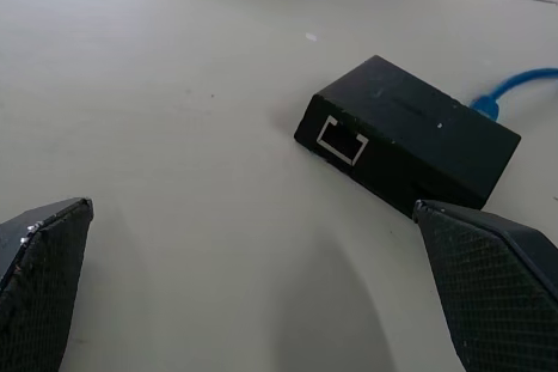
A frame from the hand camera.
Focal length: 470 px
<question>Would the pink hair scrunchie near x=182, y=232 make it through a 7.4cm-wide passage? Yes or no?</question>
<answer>No pink hair scrunchie in this image.</answer>
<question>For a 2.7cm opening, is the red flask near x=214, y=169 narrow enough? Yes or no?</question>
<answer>Not in frame.</answer>
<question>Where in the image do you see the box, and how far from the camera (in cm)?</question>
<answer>x=406, y=136, 13.6cm</answer>
